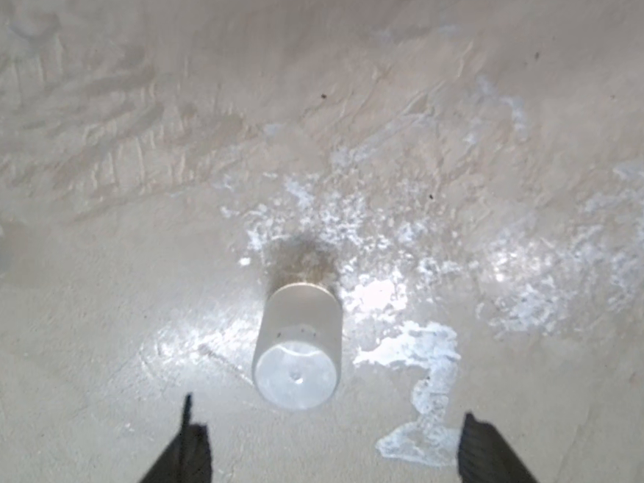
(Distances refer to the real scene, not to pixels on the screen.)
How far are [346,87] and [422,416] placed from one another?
0.111m

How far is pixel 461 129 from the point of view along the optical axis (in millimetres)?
134

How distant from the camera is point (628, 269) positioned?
0.151m

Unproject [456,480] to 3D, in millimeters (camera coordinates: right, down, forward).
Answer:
(50, 81, 192)

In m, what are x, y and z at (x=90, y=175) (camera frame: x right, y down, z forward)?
(-0.067, -0.019, 0.146)

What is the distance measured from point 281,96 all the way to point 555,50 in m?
0.074

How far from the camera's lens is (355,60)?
0.419 ft

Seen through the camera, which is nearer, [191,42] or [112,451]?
[191,42]

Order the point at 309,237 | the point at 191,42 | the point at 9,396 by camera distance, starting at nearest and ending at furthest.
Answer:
the point at 191,42 < the point at 309,237 < the point at 9,396

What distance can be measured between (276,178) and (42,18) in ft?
0.239

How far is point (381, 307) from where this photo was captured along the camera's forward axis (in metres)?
0.161

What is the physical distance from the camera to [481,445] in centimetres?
9.0

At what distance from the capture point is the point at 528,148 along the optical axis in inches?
5.35

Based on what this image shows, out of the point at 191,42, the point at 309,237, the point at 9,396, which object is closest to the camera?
the point at 191,42

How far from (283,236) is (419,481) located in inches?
4.13

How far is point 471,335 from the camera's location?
164 mm

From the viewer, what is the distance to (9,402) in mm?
185

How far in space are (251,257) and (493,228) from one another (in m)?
0.074

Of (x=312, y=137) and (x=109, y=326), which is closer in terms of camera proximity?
(x=312, y=137)

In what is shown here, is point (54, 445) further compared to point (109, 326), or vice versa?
point (54, 445)

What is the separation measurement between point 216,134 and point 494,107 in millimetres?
77

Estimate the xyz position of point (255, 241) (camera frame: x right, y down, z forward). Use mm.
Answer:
(-20, -1, 153)

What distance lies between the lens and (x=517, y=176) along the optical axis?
0.458ft
